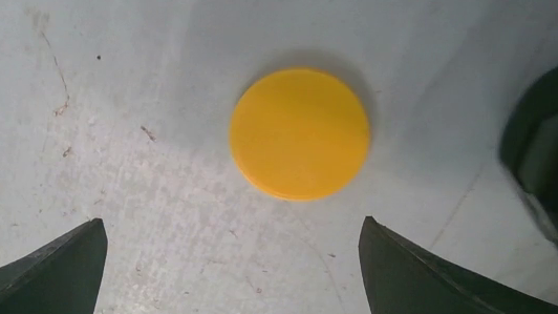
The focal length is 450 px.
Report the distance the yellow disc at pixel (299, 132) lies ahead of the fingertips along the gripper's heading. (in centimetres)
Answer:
3.4 cm
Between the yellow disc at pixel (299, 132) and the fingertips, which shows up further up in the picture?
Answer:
The yellow disc at pixel (299, 132)
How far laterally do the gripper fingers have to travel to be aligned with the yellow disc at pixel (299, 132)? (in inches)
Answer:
Right 1.0 in
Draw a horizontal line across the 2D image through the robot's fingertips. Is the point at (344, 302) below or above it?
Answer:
Below
